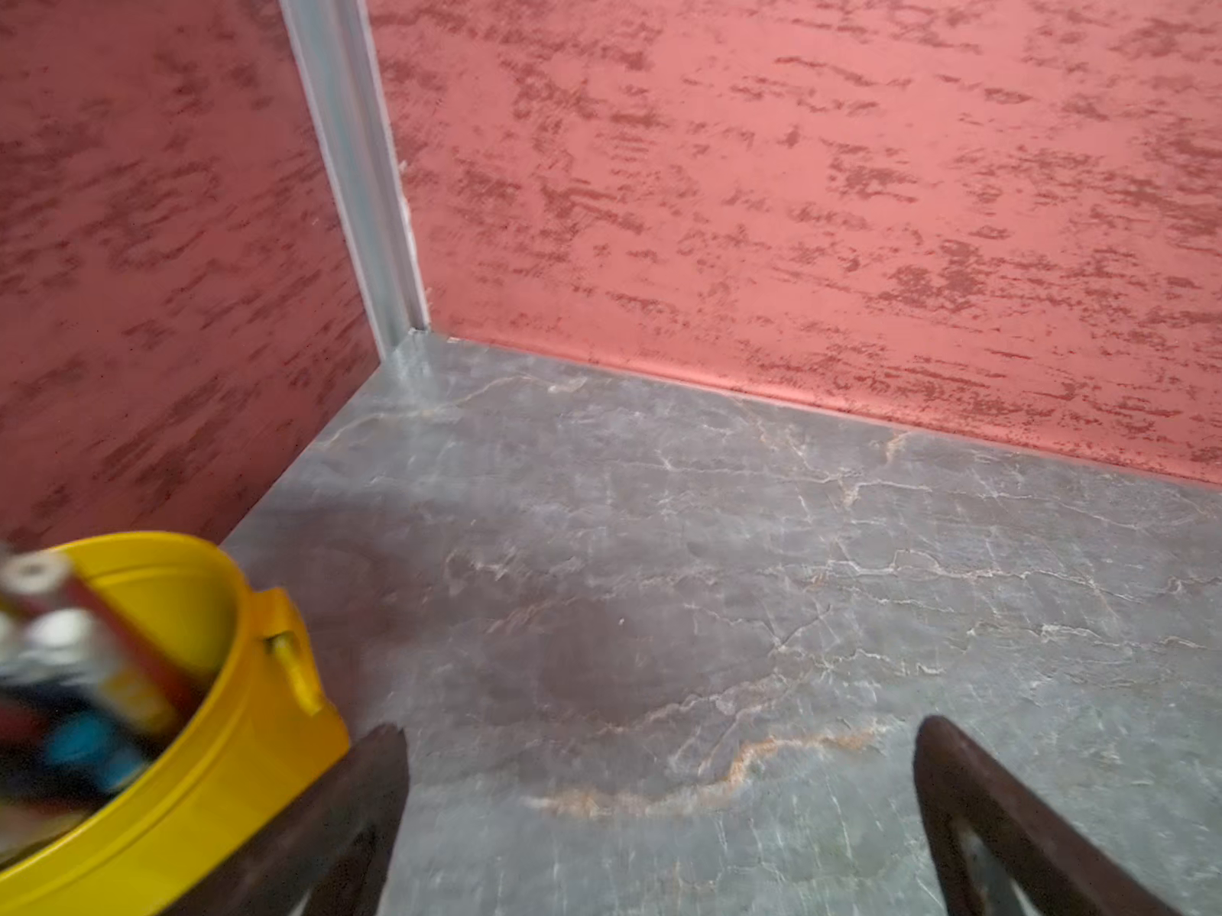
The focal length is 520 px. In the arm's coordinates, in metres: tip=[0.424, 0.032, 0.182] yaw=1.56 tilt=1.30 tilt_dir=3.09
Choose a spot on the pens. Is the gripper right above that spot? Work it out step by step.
Pens: pixel (52, 635)
Spot straight below the gripper: (608, 909)
Error right in the image ≈ -0.102 m
Error up in the image ≈ 0.007 m
Image right, in the arm's axes = (cos(yaw), sin(yaw)) = (cos(1.56), sin(1.56)) = (0.011, 1.000)
Image up, in the arm's axes = (-sin(yaw), cos(yaw)) = (-1.000, 0.011)
Move = error right × image right + error up × image up = -0.102 × (0.011, 1.000) + 0.007 × (-1.000, 0.011) = (-0.008, -0.102) m
Goal = tip + move = (0.424, 0.032) + (-0.008, -0.102) = (0.416, -0.070) m
Length of the move = √((-0.008)² + (-0.102)²) = 0.102 m
Lined up (within 0.02 m)? 0.102 ≥ 0.02, so no
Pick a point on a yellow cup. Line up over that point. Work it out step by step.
Yellow cup: pixel (235, 762)
Spot straight below the gripper: (608, 909)
Error right in the image ≈ -0.114 m
Error up in the image ≈ 0.017 m
Image right, in the arm's axes = (cos(yaw), sin(yaw)) = (cos(1.56), sin(1.56)) = (0.011, 1.000)
Image up, in the arm's axes = (-sin(yaw), cos(yaw)) = (-1.000, 0.011)
Move = error right × image right + error up × image up = -0.114 × (0.011, 1.000) + 0.017 × (-1.000, 0.011) = (-0.018, -0.114) m
Goal = tip + move = (0.424, 0.032) + (-0.018, -0.114) = (0.406, -0.082) m
Length of the move = √((-0.018)² + (-0.114)²) = 0.115 m
Lined up already (within 0.02 m)? 0.115 ≥ 0.02, so no
